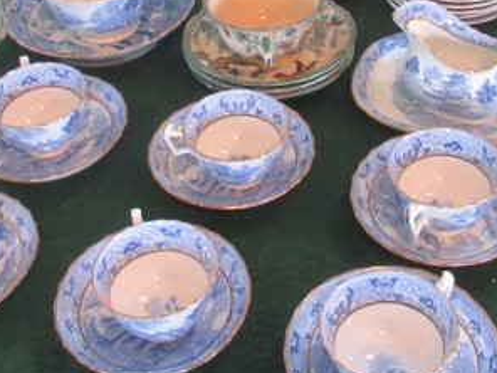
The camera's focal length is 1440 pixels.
(1) What depth does the camera see the blue and white teacup at column 390, row 331 at? Reply in plain English.
Solution: I'd estimate 97.9 cm.
(2) Find the distance between the small blue and white plate at column 412, row 116 and the camera. Reply in plain English.
Solution: 115.3 cm, roughly.
